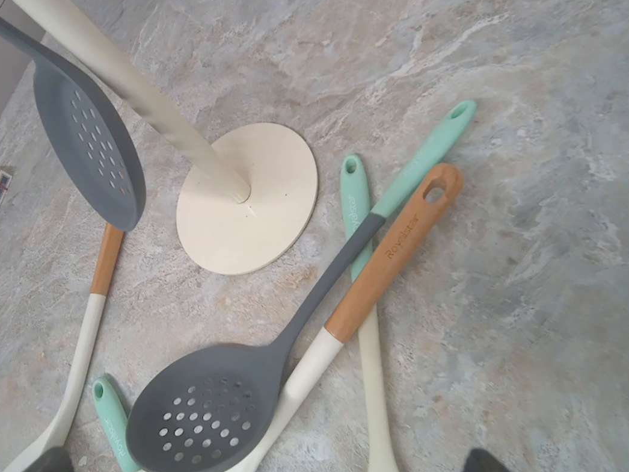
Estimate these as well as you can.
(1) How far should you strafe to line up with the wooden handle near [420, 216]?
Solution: right by 9.7 cm
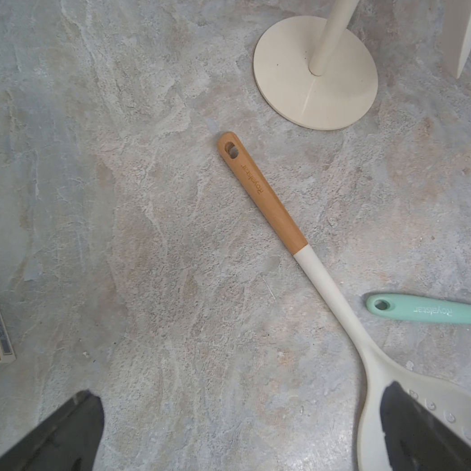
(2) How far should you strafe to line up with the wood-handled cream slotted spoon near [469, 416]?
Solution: right by 18.9 cm
